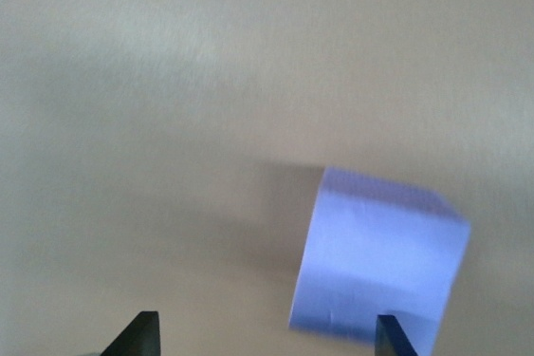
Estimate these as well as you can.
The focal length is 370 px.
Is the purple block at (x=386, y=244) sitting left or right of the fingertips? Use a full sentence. The lateral correction needed for the purple block at (x=386, y=244) is to the right.
